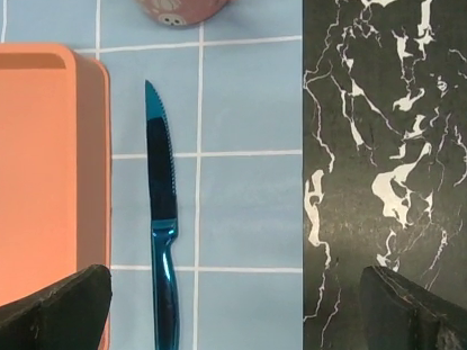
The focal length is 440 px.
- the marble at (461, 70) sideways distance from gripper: Right: 5.8 in
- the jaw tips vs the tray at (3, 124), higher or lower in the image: Lower
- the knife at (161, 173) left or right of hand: Left
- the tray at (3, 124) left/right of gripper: Left
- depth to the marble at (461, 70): 11.6 in
